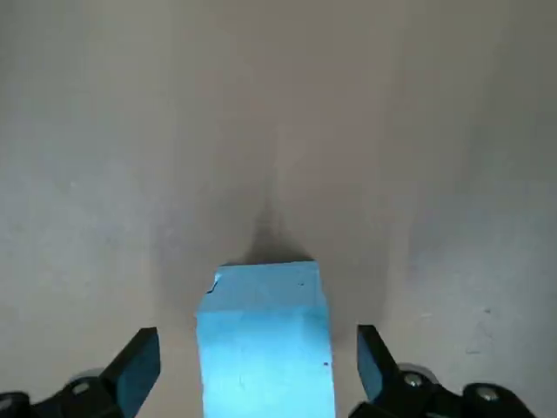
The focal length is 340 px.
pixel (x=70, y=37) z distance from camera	18.1 cm
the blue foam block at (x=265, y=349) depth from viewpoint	14.5 cm
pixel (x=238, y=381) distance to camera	14.7 cm
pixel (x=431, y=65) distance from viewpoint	18.2 cm
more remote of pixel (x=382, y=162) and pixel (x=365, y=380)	pixel (x=382, y=162)
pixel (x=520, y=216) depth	19.5 cm
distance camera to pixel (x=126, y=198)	19.5 cm
